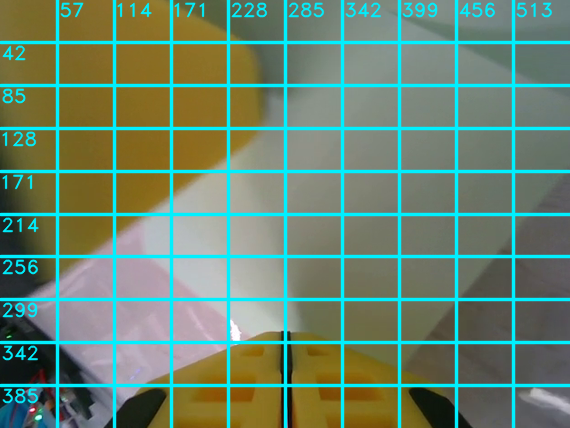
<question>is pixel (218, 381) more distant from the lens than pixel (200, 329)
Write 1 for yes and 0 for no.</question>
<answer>0</answer>
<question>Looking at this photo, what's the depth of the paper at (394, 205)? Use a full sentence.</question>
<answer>Measured from the camera, the paper at (394, 205) is 2.6 inches away.</answer>
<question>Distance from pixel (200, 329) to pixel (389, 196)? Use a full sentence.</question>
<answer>The 3D distance between pixel (389, 196) and pixel (200, 329) comes to 3.8 inches.</answer>
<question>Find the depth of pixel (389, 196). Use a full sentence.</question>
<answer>Pixel (389, 196) is at a depth of 2.6 inches.</answer>
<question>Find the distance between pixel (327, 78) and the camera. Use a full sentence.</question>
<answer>Pixel (327, 78) appears at a camera distance of 2.5 inches.</answer>
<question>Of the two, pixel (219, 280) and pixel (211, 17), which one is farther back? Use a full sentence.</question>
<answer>Seen from the camera, of pixel (219, 280) and pixel (211, 17) the further one is pixel (219, 280).</answer>
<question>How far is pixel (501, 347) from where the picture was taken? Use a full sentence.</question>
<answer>The distance between the camera and pixel (501, 347) comes out to 2.5 inches.</answer>
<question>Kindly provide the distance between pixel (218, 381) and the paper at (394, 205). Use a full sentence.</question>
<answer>The distance of pixel (218, 381) from the paper at (394, 205) is about 1.9 inches.</answer>
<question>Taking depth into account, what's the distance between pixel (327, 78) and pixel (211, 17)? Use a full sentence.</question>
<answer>A straight line from pixel (327, 78) to pixel (211, 17) would be 1.2 inches long.</answer>
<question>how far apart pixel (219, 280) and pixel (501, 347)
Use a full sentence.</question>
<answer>In the real scene, pixel (219, 280) and pixel (501, 347) are separated by 3.0 inches, point to point.</answer>
